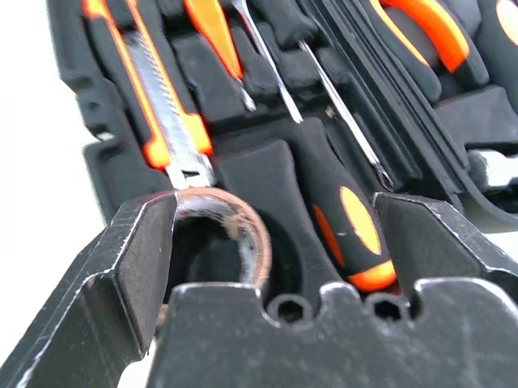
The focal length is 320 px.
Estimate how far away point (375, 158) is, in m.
0.152
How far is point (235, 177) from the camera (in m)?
0.140
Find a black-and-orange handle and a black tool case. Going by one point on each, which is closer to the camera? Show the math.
Black-and-orange handle: at (346, 218), depth ~ 13.5 cm
Black tool case: at (231, 352), depth ~ 4.1 cm
Comparison: 4.1 < 13.5
Closer to the camera: black tool case
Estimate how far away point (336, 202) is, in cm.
13.8
